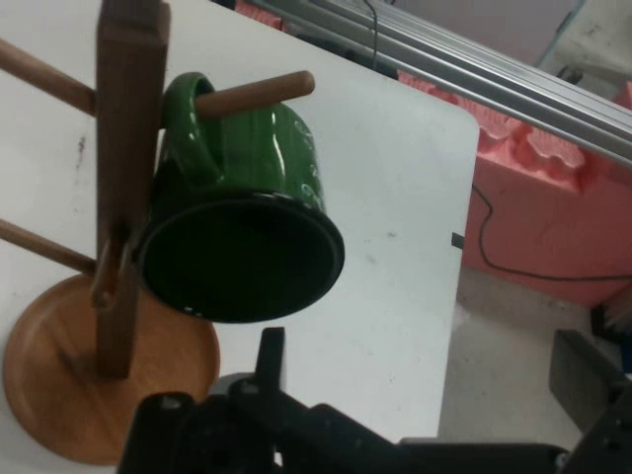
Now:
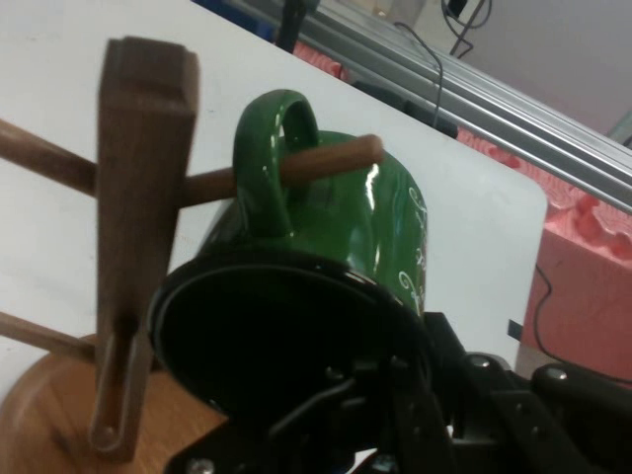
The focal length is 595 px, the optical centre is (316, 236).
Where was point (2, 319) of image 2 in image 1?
[18, 240]
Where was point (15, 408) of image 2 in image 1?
[24, 338]
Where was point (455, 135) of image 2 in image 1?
[395, 77]
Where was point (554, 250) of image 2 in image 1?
[496, 178]
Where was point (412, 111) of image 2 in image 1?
[353, 57]
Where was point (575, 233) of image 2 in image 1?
[513, 161]
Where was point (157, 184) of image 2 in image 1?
[141, 101]
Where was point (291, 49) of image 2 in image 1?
[233, 7]
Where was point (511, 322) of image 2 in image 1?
[453, 234]
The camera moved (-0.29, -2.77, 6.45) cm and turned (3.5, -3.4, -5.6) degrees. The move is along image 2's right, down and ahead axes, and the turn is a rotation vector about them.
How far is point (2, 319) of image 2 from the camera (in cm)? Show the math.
In image 1: (18, 240)
Lens distortion: small
With the camera's turn undone = (18, 240) rotated by (-3.5, 3.4, 5.6) degrees = (60, 249)
Parallax in y = 249 - 319 = -70 px
Pixels from centre = 249 - 236 = 13 px
Depth = (focal length * move down - pixels from centre * move ahead) / parallax = (595 * (-2.77) - 13 * 6.45) / (-70) = (-1648.15 - 83.85) / (-70) = -1732 / (-70) = 24.7 cm
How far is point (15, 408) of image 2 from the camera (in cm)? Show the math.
In image 1: (24, 338)
Lens distortion: small
With the camera's turn undone = (24, 338) rotated by (-3.5, 3.4, 5.6) degrees = (54, 346)
Parallax in y = 346 - 408 = -62 px
Pixels from centre = 346 - 236 = 110 px
Depth = (focal length * move down - pixels from centre * move ahead) / parallax = (595 * (-2.77) - 110 * 6.45) / (-62) = (-1648.15 - 709.5) / (-62) = -2357.65 / (-62) = 38.0 cm
